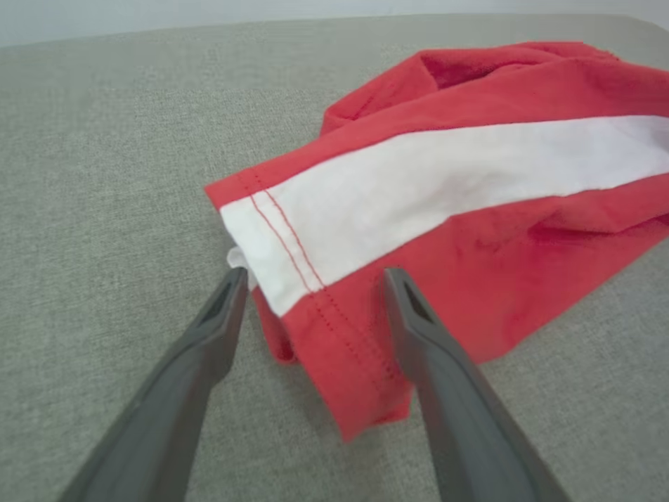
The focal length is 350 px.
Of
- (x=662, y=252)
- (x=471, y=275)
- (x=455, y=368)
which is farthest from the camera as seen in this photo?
(x=662, y=252)

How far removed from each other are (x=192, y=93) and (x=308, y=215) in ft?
0.454

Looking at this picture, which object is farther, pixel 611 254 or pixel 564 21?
pixel 564 21

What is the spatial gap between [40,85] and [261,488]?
24.1 centimetres

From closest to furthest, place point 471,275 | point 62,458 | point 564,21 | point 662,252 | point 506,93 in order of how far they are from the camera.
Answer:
point 62,458 → point 471,275 → point 506,93 → point 662,252 → point 564,21

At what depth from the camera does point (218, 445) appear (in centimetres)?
10.4

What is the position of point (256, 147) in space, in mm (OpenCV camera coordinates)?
(-40, -52, 170)

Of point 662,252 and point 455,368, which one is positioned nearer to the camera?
point 455,368

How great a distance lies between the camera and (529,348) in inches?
5.46

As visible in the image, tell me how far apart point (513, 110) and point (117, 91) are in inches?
8.21

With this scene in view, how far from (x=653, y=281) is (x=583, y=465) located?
3.88 inches

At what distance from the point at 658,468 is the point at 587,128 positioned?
0.478 ft

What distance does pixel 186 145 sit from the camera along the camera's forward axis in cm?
16.5

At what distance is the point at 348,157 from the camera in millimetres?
117

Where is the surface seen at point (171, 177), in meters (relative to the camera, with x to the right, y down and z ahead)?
(-0.075, -0.034, 0.152)

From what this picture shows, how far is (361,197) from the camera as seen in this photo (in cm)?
11.2

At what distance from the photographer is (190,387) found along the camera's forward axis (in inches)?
2.62

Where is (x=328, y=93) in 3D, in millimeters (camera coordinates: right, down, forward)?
(-4, -97, 208)

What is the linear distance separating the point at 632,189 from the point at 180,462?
21.3cm

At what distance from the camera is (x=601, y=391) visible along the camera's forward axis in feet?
0.448

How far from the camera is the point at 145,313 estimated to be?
0.390 ft

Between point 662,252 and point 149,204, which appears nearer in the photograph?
point 149,204

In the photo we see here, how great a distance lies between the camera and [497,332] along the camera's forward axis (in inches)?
5.21
